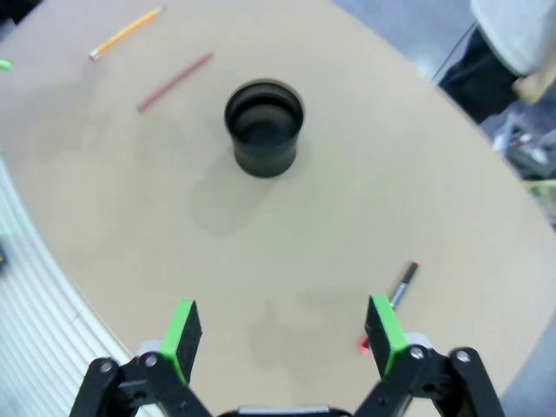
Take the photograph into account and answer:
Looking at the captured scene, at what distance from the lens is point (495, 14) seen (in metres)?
0.528

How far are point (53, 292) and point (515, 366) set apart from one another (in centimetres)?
84.5

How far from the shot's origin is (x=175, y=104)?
0.417m

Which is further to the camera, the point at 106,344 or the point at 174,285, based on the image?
the point at 106,344

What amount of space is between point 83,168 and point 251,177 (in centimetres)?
25.2

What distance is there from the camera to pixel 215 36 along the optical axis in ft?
1.430

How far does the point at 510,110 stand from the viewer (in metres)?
1.477

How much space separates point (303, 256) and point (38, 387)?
633 mm

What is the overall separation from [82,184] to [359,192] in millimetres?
391

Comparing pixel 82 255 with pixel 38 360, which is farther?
pixel 38 360

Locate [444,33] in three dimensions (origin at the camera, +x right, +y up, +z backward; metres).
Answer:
(1.056, 1.176, -1.580)

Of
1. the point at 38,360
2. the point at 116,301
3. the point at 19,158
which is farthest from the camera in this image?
the point at 38,360

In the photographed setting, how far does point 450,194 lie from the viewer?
1.338 ft

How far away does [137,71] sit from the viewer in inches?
16.70

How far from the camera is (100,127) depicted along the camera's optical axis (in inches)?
16.12

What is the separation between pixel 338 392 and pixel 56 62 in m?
0.710

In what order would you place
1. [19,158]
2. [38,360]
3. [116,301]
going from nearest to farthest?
[116,301]
[19,158]
[38,360]

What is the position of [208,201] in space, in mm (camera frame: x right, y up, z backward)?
(-91, 20, -397)

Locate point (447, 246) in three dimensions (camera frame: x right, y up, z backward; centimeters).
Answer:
(23.5, -4.0, -39.7)

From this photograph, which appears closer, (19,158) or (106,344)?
(19,158)

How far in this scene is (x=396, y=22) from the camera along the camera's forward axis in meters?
1.575

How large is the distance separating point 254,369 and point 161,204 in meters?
0.244

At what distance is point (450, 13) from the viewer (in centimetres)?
161.7
